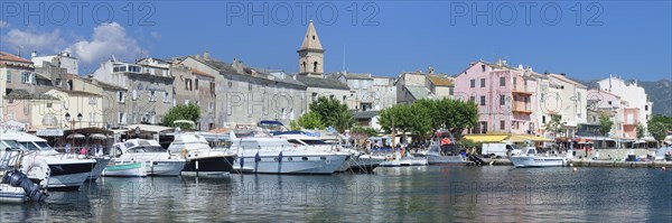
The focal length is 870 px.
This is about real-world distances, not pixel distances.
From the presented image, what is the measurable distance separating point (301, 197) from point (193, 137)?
2357cm

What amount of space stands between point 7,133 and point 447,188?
77.9ft

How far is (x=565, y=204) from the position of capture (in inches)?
1564

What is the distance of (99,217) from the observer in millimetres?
32469

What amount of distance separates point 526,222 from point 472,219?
203 cm

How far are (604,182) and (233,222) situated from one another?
114 ft

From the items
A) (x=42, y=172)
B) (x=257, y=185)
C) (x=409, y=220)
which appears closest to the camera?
(x=409, y=220)

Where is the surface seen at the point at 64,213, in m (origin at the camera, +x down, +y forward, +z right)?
(3.93, 33.75, -10.48)

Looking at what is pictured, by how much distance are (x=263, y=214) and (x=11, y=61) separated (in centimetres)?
4566

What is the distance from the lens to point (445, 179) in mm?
58969

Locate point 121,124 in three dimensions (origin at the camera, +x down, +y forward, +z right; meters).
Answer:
(1.22, 79.31, -19.45)

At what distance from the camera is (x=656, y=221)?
33125mm

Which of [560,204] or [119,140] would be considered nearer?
[560,204]

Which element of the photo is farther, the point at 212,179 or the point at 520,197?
the point at 212,179

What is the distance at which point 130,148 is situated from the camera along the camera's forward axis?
59.3 m

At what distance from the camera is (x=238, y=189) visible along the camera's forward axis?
154 ft

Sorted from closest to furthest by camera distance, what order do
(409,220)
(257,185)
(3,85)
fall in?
1. (409,220)
2. (257,185)
3. (3,85)

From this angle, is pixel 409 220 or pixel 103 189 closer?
pixel 409 220

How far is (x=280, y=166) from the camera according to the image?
61.8m

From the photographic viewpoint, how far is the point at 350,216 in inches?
1302

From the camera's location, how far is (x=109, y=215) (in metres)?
33.2

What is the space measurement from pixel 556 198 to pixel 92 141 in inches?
1624

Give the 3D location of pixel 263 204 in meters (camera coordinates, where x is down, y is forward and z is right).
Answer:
(4.04, 38.00, -3.14)
